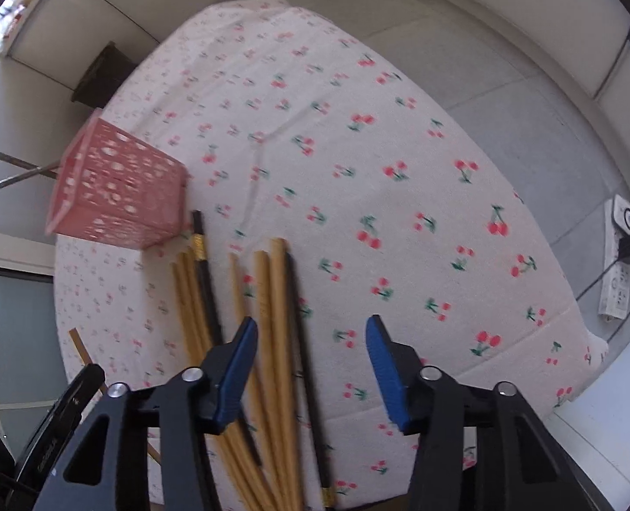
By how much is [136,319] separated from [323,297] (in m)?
0.190

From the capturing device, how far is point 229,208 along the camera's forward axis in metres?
0.187

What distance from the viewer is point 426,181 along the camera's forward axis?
14.2 cm

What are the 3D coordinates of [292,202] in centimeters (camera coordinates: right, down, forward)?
(-1.5, -3.4, 17.0)

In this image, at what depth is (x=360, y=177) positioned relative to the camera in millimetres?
157

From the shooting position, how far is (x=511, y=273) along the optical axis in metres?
0.118

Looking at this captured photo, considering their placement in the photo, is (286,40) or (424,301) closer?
(424,301)

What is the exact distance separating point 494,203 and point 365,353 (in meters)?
0.114

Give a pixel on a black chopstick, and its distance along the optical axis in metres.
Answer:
(299, 343), 0.154 metres

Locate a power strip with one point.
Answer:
[621,266]

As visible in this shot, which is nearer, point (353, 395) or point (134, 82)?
point (353, 395)

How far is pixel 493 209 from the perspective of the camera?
126 mm

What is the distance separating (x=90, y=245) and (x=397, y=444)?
40.5 centimetres

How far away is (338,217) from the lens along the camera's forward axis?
158 mm

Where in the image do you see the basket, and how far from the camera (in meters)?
(118, 196), 0.140 meters

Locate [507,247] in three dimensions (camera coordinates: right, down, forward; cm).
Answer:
(10.7, -0.5, 12.1)

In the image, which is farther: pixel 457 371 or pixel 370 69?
pixel 370 69

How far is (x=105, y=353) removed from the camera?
230mm

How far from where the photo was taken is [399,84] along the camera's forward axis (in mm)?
156

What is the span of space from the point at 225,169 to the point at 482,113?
46.1 centimetres
